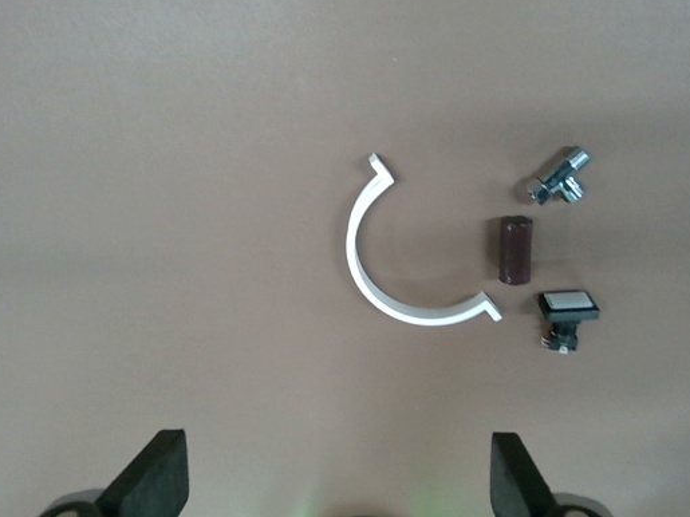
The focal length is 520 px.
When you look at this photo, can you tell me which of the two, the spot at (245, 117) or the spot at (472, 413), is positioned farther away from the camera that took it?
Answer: spot at (472, 413)
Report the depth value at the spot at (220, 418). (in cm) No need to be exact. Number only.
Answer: 59
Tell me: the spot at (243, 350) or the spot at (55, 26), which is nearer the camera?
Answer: spot at (55, 26)
